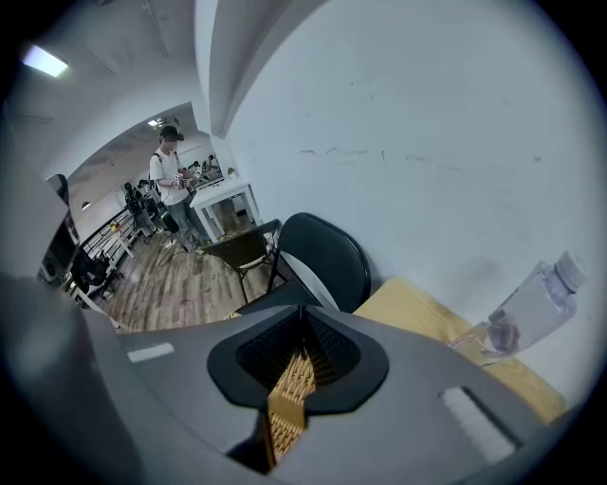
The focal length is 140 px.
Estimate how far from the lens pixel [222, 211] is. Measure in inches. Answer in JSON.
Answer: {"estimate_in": 103}
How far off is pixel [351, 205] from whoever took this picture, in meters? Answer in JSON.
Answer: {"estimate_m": 0.32}
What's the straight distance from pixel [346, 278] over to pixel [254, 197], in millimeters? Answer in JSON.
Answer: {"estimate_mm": 1234}
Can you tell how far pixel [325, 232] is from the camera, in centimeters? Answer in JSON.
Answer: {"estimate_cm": 40}
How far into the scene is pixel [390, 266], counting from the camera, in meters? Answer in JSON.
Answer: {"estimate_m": 0.29}
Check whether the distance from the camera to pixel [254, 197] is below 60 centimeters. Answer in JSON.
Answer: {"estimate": false}
